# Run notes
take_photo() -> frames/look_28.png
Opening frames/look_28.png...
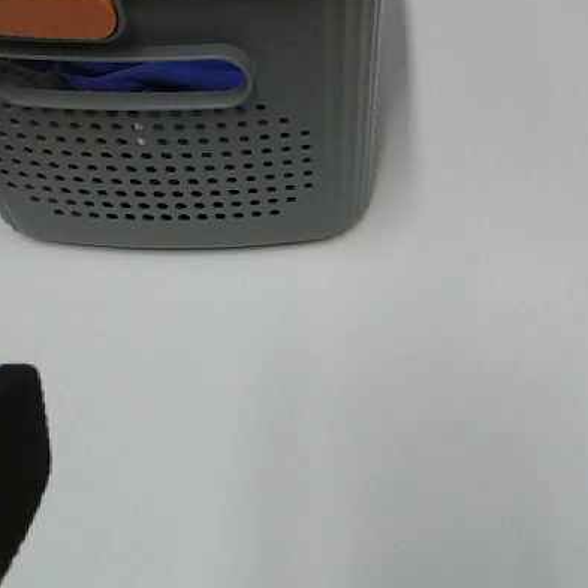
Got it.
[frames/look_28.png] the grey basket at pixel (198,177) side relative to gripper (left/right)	left
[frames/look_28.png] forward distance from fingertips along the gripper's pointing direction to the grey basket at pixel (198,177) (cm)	27.6
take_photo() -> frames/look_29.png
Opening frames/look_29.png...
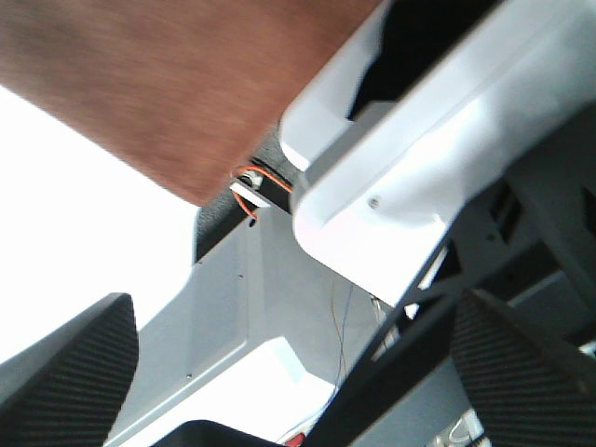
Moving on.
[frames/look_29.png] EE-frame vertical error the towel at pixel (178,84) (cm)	5.3 up
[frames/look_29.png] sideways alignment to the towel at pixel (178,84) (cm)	4.2 to the left
